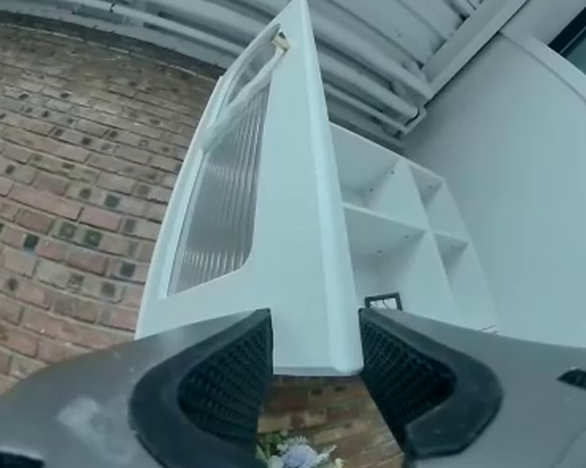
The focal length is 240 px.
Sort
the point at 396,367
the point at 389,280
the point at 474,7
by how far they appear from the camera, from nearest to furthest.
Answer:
the point at 396,367 < the point at 389,280 < the point at 474,7

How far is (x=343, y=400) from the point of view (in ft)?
2.111

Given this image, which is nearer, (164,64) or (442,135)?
(164,64)

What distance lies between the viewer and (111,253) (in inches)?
21.30

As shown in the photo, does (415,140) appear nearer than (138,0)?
No

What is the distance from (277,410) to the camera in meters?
0.562

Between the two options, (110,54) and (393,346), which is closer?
(393,346)

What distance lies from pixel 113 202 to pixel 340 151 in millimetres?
729

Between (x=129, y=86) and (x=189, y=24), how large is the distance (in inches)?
19.58

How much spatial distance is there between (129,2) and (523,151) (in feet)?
7.049

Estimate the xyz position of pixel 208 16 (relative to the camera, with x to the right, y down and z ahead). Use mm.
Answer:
(-406, -962, 790)

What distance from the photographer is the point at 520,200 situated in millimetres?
881

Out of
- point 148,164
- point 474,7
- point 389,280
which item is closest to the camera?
point 148,164

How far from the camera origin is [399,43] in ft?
3.941

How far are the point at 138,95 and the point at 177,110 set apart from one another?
0.167 meters

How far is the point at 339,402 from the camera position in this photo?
25.03 inches

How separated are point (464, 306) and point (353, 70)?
1.225 metres

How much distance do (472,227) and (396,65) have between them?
98.6cm

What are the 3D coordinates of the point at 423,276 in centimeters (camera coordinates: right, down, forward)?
(38.9, 14.0, 67.1)

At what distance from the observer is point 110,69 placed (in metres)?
0.730

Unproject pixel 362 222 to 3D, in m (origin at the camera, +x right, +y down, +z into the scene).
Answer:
(0.185, -0.027, 0.620)

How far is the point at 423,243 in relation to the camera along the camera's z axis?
0.689 meters

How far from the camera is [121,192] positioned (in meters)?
0.607
